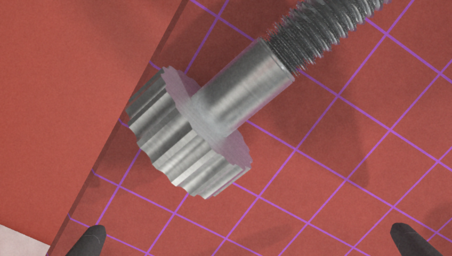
### I need to know which is nearer the camera, the spot at (154, 36) or the bolt @ (232, 96). Answer in a sentence.
Of the spot at (154, 36) and the bolt @ (232, 96), the camera is closer to the bolt @ (232, 96).

### How far does the camera sit from the spot at (101, 102)? No need to be exact. Answer in a sentence.
From the viewpoint of this photo, the spot at (101, 102) is 92 cm away.

### Tell me if the spot at (9, 134) is nearer to the camera than 200 cm. (Y/N)
Y

